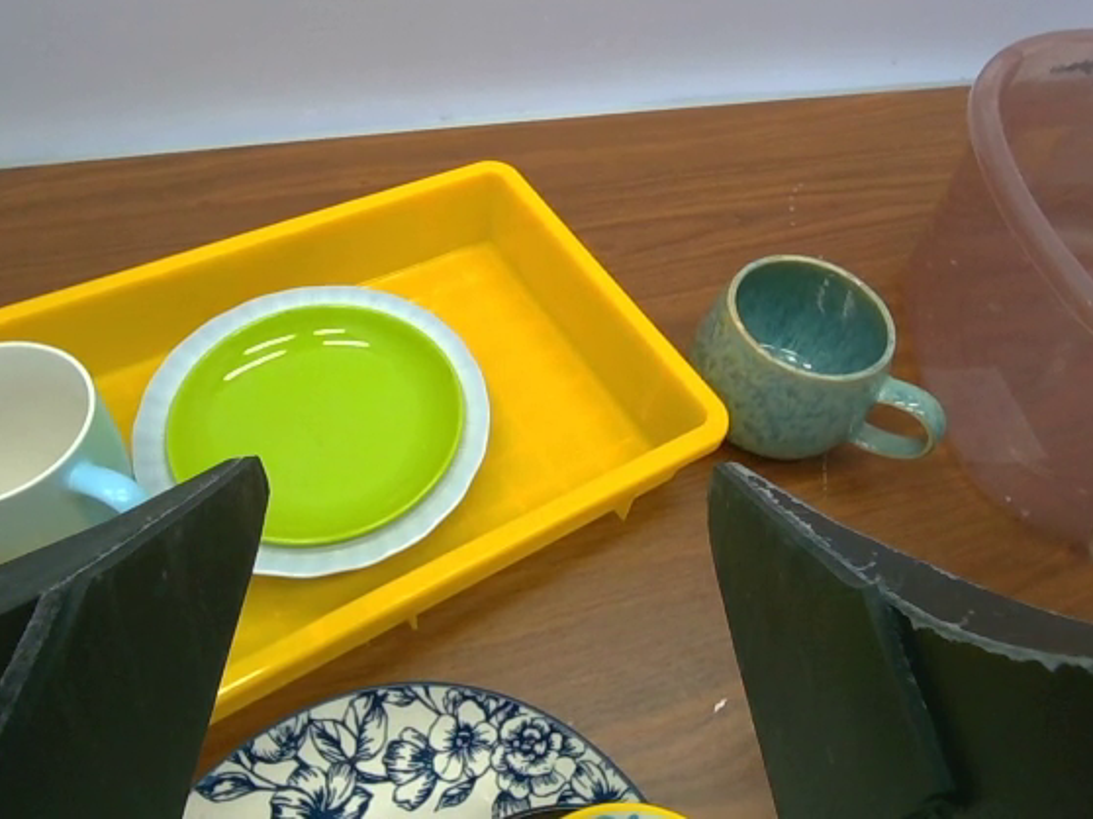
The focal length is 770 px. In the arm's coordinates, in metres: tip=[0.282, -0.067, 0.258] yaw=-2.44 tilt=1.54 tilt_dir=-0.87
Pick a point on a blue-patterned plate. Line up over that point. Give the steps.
Blue-patterned plate: pixel (410, 749)
Where the gripper would land: (467, 741)
Gap right in the image ≈ -0.022 m
Gap up in the image ≈ -0.004 m
Image right, in the arm's axes = (cos(yaw), sin(yaw)) = (cos(-2.44), sin(-2.44)) = (-0.764, -0.645)
Image up, in the arm's axes = (-sin(yaw), cos(yaw)) = (0.645, -0.764)
Move = gap right · image right + gap up · image up = -0.022 · (-0.764, -0.645) + (-0.004) · (0.645, -0.764) = (0.014, 0.017) m
New position = tip + move = (0.282, -0.067) + (0.014, 0.017) = (0.296, -0.050) m
Length of the move = √(0.014² + 0.017²) = 0.022 m
Lined up before moving (within 0.02 m)? 0.022 ≥ 0.02, so no
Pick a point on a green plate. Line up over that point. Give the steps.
Green plate: pixel (341, 396)
Where the gripper would land: (467, 741)
Gap right in the image ≈ -0.078 m
Gap up in the image ≈ 0.181 m
Image right, in the arm's axes = (cos(yaw), sin(yaw)) = (cos(-2.44), sin(-2.44)) = (-0.764, -0.645)
Image up, in the arm's axes = (-sin(yaw), cos(yaw)) = (0.645, -0.764)
Move = gap right · image right + gap up · image up = -0.078 · (-0.764, -0.645) + 0.181 · (0.645, -0.764) = (0.176, -0.088) m
New position = tip + move = (0.282, -0.067) + (0.176, -0.088) = (0.458, -0.155) m
Length of the move = √(0.176² + (-0.088)²) = 0.197 m
Lined up before moving (within 0.02 m)? 0.197 ≥ 0.02, so no
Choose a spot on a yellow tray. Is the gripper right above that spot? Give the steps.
Yellow tray: pixel (602, 408)
Where the gripper would land: (467, 741)
Gap right in the image ≈ 0.073 m
Gap up in the image ≈ 0.198 m
Image right, in the arm's axes = (cos(yaw), sin(yaw)) = (cos(-2.44), sin(-2.44)) = (-0.764, -0.645)
Image up, in the arm's axes = (-sin(yaw), cos(yaw)) = (0.645, -0.764)
Move = gap right · image right + gap up · image up = 0.073 · (-0.764, -0.645) + 0.198 · (0.645, -0.764) = (0.072, -0.198) m
New position = tip + move = (0.282, -0.067) + (0.072, -0.198) = (0.354, -0.265) m
Length of the move = √(0.072² + (-0.198)²) = 0.211 m
Lined up (within 0.02 m)? 0.211 ≥ 0.02, so no
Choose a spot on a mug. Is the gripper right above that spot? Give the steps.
Mug: pixel (6, 455)
Where the gripper would land: (467, 741)
Gap right in the image ≈ -0.215 m
Gap up in the image ≈ 0.110 m
Image right, in the arm's axes = (cos(yaw), sin(yaw)) = (cos(-2.44), sin(-2.44)) = (-0.764, -0.645)
Image up, in the arm's axes = (-sin(yaw), cos(yaw)) = (0.645, -0.764)
Move = gap right · image right + gap up · image up = -0.215 · (-0.764, -0.645) + 0.110 · (0.645, -0.764) = (0.235, 0.055) m
New position = tip + move = (0.282, -0.067) + (0.235, 0.055) = (0.517, -0.012) m
Length of the move = √(0.235² + 0.055²) = 0.241 m
Lined up (within 0.02 m)? 0.241 ≥ 0.02, so no
